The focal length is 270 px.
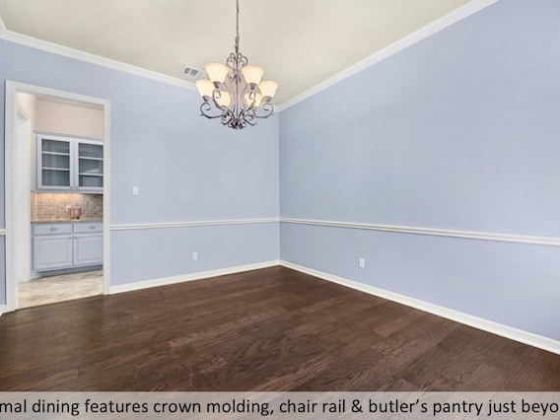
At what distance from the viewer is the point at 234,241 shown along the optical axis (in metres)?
4.30

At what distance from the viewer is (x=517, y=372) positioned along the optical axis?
5.97ft

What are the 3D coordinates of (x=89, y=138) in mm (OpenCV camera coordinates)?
(-3261, -1221, 4509)

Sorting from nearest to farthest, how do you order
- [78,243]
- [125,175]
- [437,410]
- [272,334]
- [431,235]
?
[437,410] → [272,334] → [431,235] → [125,175] → [78,243]

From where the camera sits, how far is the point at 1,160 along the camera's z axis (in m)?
2.63

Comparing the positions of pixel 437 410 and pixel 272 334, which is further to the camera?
pixel 272 334

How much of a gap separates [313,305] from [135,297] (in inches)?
82.8

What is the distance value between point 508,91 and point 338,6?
1.58 metres

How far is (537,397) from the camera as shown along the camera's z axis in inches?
62.4

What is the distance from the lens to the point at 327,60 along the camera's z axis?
3.28m

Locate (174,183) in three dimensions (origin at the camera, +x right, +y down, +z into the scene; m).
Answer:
(-1.49, -0.37, 3.72)

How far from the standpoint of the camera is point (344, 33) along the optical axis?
2.73 m

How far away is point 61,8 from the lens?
233 centimetres

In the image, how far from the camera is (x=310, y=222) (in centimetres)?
418

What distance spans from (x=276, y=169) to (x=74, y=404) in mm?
3927

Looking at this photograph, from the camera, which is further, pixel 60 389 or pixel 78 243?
pixel 78 243

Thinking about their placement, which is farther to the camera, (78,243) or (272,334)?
(78,243)

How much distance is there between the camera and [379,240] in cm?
323

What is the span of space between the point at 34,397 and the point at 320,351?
1.82 meters

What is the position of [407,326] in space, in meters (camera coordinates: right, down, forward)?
(1.16, 1.06, 2.45)

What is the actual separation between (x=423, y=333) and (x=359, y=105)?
2.64 metres

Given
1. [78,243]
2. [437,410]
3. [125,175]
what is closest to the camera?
[437,410]

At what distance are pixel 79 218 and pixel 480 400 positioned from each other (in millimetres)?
5529
